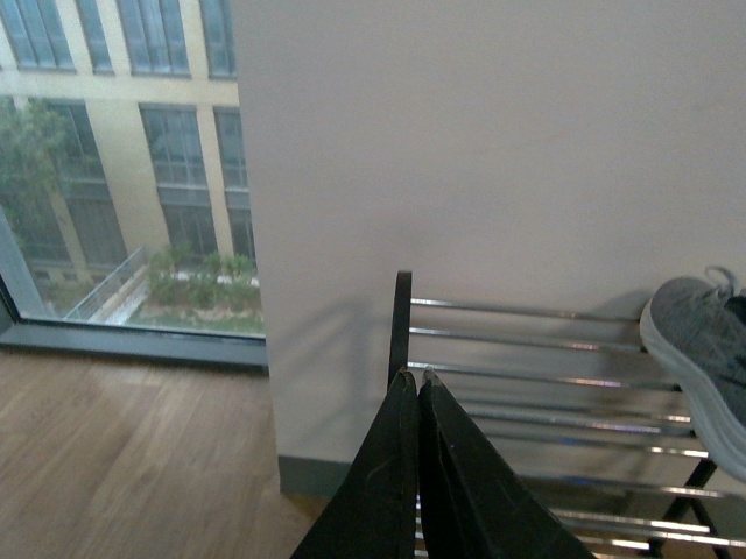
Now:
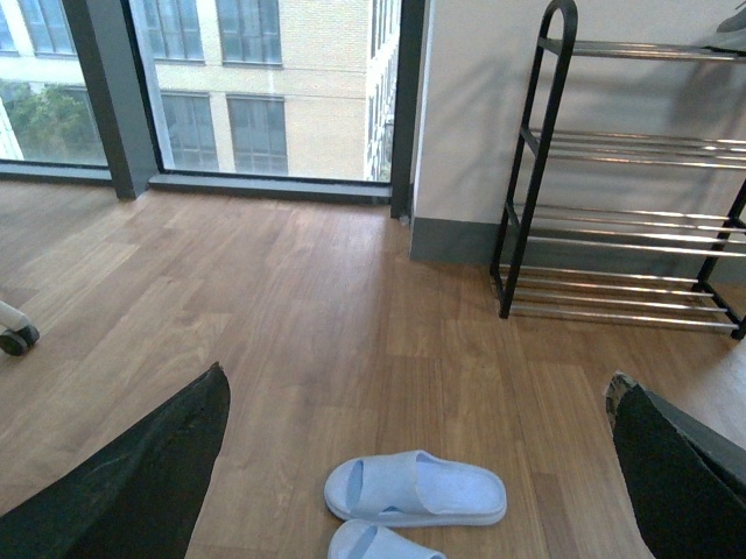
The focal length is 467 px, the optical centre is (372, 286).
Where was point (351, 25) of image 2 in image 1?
hidden
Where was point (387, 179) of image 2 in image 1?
hidden
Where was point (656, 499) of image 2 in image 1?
on the gripper
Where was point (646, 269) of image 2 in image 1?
hidden
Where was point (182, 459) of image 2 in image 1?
on the gripper
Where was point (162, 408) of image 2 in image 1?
on the gripper
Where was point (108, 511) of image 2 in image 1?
on the gripper
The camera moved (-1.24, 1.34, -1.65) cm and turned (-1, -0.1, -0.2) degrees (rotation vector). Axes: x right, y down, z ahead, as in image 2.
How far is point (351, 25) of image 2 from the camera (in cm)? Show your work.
In image 1: hidden, so can't triangulate
Estimated depth ~ 132.3 cm
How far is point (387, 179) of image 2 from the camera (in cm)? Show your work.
In image 1: hidden, so can't triangulate
Estimated depth ~ 153.2 cm
